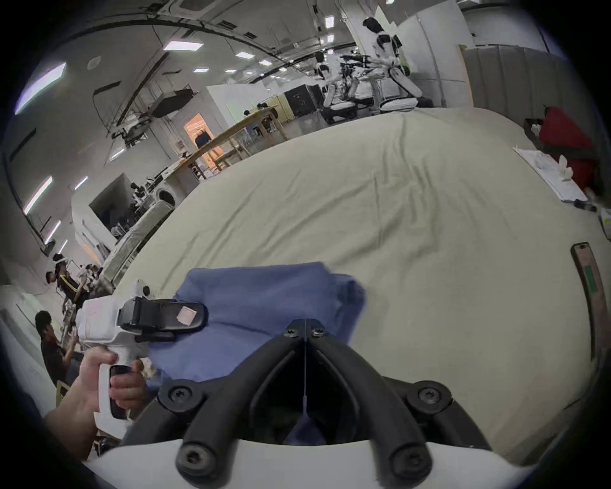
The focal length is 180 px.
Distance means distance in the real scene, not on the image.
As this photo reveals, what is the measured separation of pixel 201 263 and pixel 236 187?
0.387 m

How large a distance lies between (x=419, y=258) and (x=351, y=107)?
377.3cm

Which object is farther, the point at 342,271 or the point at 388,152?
the point at 388,152

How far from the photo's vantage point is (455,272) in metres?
0.143

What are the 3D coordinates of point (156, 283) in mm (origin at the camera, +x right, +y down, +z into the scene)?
(-430, 110, 396)

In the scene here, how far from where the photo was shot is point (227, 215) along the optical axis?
18.36 inches

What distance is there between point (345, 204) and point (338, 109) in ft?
11.695

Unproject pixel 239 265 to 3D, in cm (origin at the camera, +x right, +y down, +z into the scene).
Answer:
(-10.9, 3.4, 28.3)

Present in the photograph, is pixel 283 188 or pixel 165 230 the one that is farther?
pixel 165 230

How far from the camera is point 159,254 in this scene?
0.549 m

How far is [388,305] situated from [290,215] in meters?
0.232

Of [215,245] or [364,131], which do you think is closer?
[215,245]

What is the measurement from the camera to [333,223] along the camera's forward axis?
0.265m

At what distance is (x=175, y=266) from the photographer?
0.397m

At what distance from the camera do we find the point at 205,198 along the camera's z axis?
0.764 meters

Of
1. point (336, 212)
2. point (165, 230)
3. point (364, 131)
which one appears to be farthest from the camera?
point (165, 230)

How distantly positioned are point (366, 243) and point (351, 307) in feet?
0.290

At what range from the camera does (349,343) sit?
0.475 feet

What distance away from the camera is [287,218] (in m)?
0.323

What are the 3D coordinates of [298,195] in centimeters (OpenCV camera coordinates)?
(-1.5, -10.3, 37.0)

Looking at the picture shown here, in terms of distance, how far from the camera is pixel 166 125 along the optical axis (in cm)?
492.6

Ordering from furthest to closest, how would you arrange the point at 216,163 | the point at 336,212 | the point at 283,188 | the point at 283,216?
the point at 216,163 → the point at 283,188 → the point at 283,216 → the point at 336,212

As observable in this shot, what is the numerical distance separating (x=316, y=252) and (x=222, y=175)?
42.89 inches
